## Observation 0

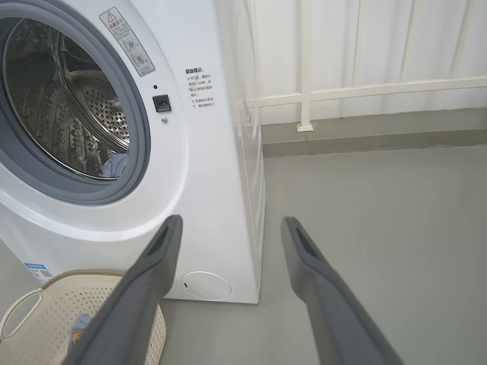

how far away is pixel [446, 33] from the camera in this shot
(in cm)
~93.4 centimeters

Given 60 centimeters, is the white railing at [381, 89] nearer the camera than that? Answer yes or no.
no

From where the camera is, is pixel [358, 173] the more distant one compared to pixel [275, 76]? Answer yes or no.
no

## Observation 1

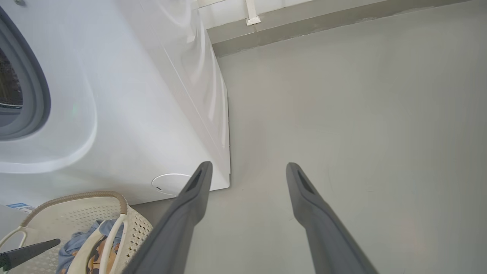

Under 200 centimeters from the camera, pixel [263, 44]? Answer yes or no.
yes

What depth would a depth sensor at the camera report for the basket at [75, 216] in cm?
~43.1 centimeters

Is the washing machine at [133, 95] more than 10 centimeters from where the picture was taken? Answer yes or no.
yes

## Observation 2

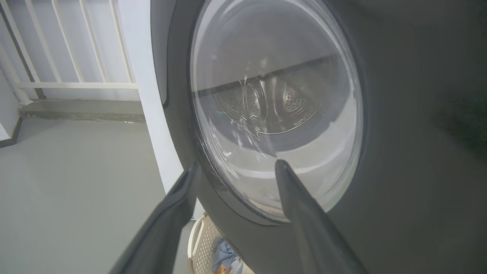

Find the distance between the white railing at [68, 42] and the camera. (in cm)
~109.1 centimeters

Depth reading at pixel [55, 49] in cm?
~110.8 centimeters

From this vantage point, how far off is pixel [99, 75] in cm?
~119.8 centimeters

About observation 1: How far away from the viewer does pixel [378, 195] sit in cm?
~37.1 centimeters

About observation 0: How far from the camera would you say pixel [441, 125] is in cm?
~104.8 centimeters

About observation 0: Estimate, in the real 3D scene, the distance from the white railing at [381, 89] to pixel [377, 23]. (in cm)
~24.4 centimeters

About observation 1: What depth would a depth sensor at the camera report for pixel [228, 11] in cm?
~92.6 centimeters

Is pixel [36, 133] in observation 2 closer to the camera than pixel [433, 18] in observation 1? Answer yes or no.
no

